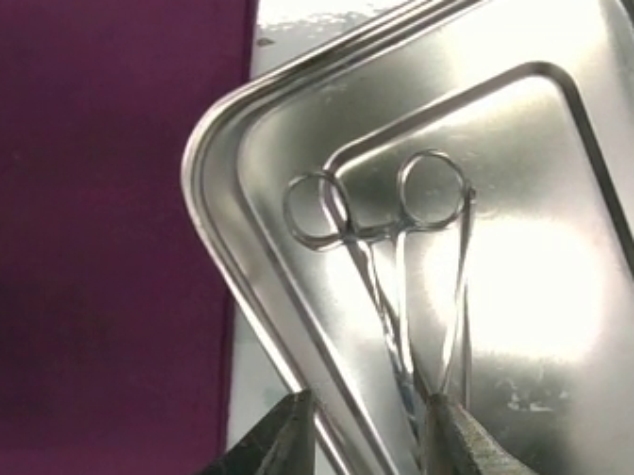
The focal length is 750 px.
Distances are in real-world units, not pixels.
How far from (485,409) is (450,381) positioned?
19 millimetres

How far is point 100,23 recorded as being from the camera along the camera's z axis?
0.256 meters

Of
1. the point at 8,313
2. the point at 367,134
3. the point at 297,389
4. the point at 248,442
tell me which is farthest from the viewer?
the point at 8,313

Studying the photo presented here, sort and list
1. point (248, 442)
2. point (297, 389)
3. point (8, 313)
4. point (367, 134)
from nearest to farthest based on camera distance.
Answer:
point (248, 442) → point (297, 389) → point (367, 134) → point (8, 313)

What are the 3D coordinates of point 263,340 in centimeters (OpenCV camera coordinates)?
(-1.7, 3.2, 23.3)

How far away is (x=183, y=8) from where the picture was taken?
0.253 metres

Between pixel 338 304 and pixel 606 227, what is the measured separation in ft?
0.330

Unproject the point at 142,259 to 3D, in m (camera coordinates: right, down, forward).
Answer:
(-0.062, 0.008, 0.273)

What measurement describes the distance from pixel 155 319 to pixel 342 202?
0.082 metres

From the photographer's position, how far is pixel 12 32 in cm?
25.8

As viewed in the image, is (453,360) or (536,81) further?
(453,360)

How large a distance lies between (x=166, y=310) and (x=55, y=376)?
0.052 metres

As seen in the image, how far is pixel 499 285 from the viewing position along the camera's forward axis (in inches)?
10.52

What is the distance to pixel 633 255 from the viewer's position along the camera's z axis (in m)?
0.261

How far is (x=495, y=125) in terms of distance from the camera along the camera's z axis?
0.255m

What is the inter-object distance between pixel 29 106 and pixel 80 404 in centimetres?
11.1

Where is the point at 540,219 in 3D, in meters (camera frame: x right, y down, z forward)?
(0.079, -0.006, 0.261)

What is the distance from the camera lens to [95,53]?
0.845ft

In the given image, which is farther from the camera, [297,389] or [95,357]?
[95,357]

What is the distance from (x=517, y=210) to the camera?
261mm

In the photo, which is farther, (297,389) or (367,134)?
(367,134)

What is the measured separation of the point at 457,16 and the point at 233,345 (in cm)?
14.1

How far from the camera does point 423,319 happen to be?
0.895 feet
